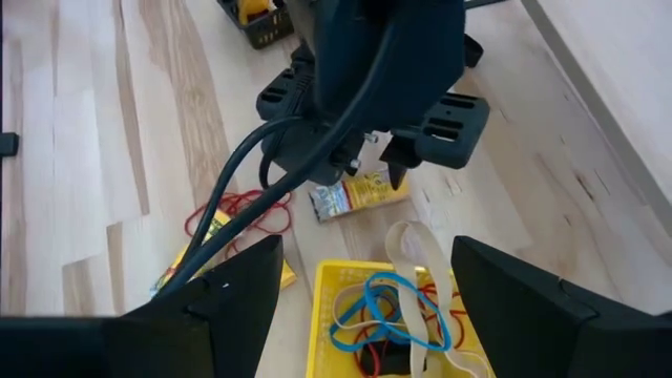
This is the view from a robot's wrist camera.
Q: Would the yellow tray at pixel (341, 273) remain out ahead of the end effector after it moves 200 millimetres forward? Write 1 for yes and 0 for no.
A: 0
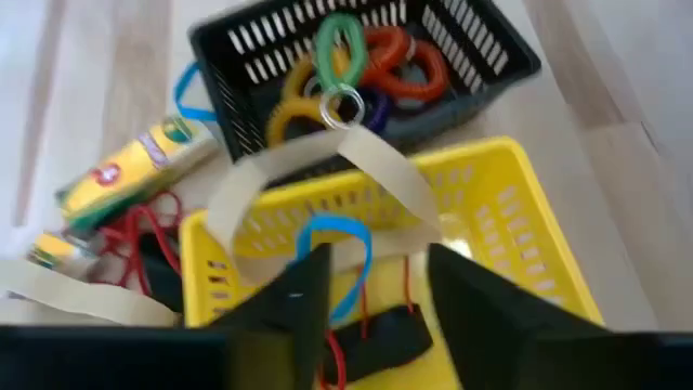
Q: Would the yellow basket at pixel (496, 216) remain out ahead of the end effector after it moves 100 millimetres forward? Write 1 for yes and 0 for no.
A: 0
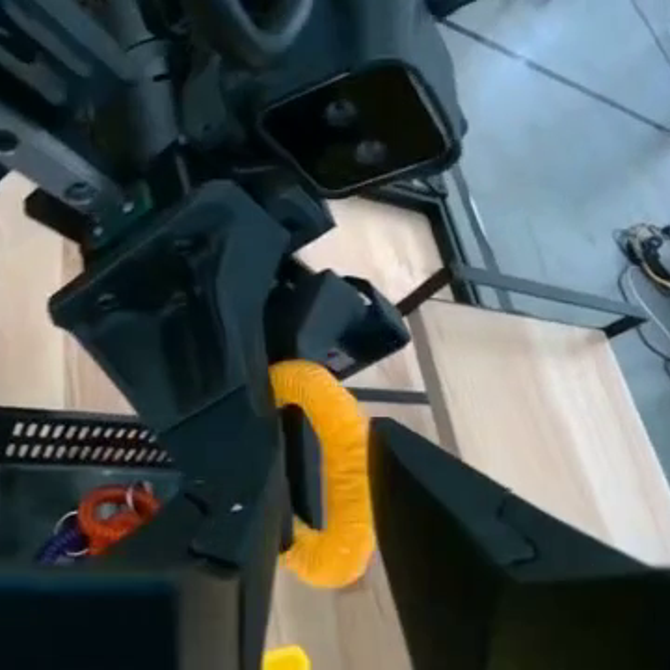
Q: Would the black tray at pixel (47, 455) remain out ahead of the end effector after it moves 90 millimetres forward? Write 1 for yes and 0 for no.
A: 1
